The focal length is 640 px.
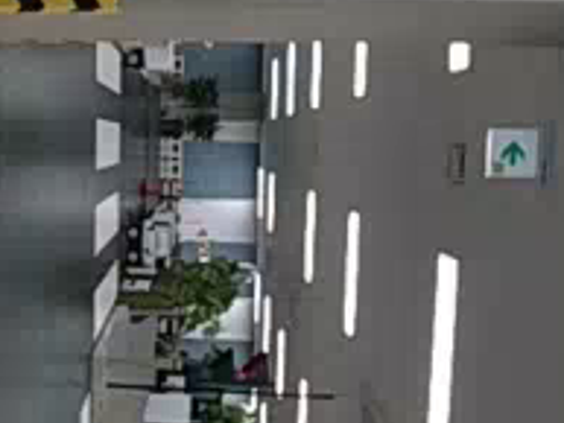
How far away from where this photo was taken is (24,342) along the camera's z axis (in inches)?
152.75

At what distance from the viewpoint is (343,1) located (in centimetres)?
208.4

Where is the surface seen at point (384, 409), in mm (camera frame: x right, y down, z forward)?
(805, 1644, 5584)

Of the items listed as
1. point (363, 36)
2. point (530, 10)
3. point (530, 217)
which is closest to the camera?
point (530, 10)

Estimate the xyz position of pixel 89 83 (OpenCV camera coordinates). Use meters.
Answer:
(-1.884, -1.263, 5.952)

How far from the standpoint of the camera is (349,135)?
7.037 metres

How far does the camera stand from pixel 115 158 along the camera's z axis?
772.6 centimetres

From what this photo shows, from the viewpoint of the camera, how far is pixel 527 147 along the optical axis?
3.174 m

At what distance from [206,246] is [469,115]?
6.358 metres

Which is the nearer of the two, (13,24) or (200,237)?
(13,24)

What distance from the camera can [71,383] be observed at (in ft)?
17.773

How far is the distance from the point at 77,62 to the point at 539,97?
3.666 m

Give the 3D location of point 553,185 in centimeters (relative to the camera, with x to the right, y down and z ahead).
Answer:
(120.1, -12.5, 317.6)

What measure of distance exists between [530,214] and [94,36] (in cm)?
223.9

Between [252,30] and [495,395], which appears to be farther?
[495,395]

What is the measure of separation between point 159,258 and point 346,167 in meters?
3.582

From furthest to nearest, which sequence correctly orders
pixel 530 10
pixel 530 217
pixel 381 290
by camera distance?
pixel 381 290 > pixel 530 217 > pixel 530 10

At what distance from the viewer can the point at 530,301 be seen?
3352 millimetres

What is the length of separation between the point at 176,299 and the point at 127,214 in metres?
1.526

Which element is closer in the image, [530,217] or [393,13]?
[393,13]

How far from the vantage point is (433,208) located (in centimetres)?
458.6

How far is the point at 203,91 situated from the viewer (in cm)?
974.3

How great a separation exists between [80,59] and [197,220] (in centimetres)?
464.7
